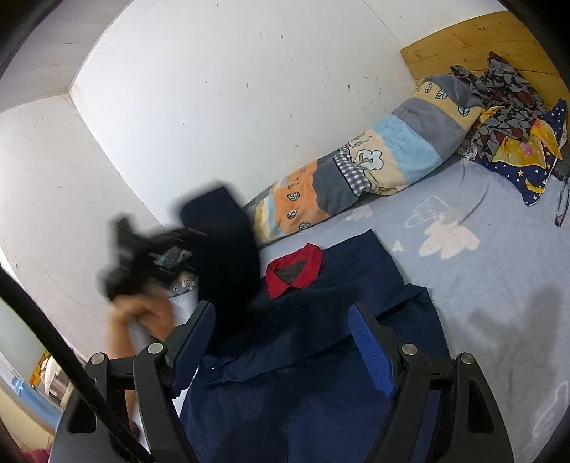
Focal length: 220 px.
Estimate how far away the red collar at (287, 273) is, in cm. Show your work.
True size ≈ 17.9 cm
Endpoints: (265, 285), (322, 257)
Size in pixels = √((322 - 265)² + (285 - 257)²) = 64 px
Distance from the camera = focal length · true size / size in pixels = 220 · 17.9 / 64 = 61.5 cm
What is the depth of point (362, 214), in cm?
65.5
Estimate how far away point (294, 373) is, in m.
0.329
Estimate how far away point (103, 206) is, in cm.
105.7
